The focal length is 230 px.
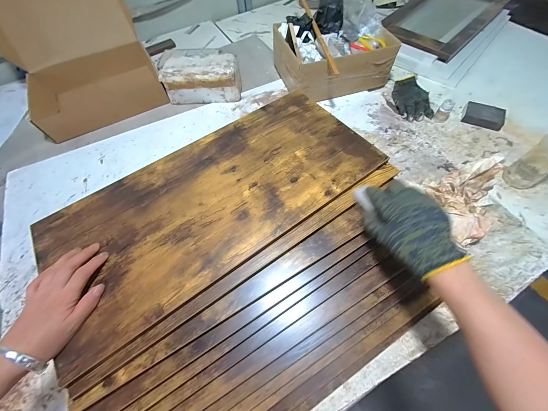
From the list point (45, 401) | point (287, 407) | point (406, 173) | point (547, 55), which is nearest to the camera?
point (287, 407)

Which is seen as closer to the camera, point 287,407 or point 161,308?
point 161,308

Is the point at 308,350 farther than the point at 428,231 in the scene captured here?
Yes

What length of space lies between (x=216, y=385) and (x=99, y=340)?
0.560ft

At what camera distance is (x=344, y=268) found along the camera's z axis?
39.1 cm

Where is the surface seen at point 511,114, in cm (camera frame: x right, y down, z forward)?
(71.0, -27.2, 69.5)

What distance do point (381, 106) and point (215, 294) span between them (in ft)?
2.380

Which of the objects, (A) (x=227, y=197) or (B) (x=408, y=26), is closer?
(A) (x=227, y=197)

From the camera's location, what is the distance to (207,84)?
70.7 cm

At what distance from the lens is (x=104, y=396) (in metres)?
0.301

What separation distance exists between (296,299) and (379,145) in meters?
0.499

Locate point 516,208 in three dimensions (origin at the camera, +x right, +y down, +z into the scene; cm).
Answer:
(56.8, 0.8, 54.4)

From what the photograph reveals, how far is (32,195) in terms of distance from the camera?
62.5cm

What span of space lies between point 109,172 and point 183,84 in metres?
0.336

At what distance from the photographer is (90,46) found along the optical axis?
3.165 ft

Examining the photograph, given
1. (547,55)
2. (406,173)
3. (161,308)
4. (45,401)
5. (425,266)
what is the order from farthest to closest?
(547,55)
(406,173)
(45,401)
(161,308)
(425,266)

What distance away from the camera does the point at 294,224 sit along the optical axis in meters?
0.375

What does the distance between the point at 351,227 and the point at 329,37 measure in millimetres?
633

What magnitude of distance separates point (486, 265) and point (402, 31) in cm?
83.7

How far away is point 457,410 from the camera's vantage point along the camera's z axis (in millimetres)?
945

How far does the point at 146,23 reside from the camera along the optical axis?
932 mm

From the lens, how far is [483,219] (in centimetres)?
47.6

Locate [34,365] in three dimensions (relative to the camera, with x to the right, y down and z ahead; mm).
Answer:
(-294, 196, 285)
